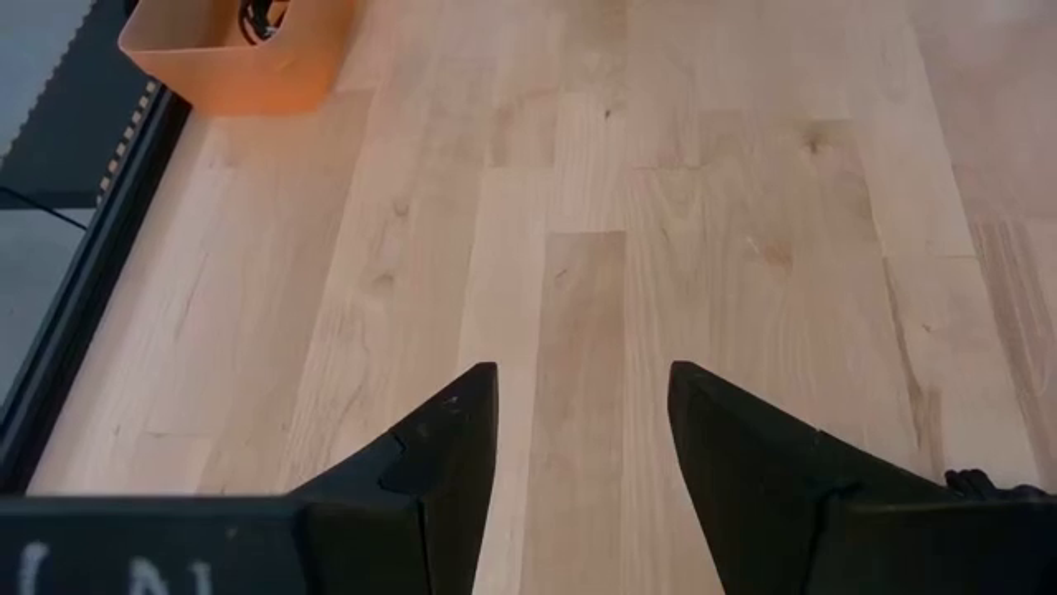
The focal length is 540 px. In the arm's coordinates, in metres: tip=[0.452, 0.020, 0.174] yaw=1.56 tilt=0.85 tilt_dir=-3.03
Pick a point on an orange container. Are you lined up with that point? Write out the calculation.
Orange container: pixel (236, 80)
Spot straight below the gripper: (603, 506)
Gap right in the picture ≈ -0.238 m
Gap up in the picture ≈ 0.280 m
Picture right, in the arm's axes = (cos(yaw), sin(yaw)) = (cos(1.56), sin(1.56)) = (0.011, 1.000)
Picture up, in the arm's axes = (-sin(yaw), cos(yaw)) = (-1.000, 0.011)
Move = gap right × picture right + gap up × picture up = -0.238 × (0.011, 1.000) + 0.280 × (-1.000, 0.011) = (-0.283, -0.235) m
Goal = tip + move = (0.452, 0.020) + (-0.283, -0.235) = (0.169, -0.215) m
Length of the move = √((-0.283)² + (-0.235)²) = 0.368 m
Lined up (within 0.02 m)? 0.368 ≥ 0.02, so no
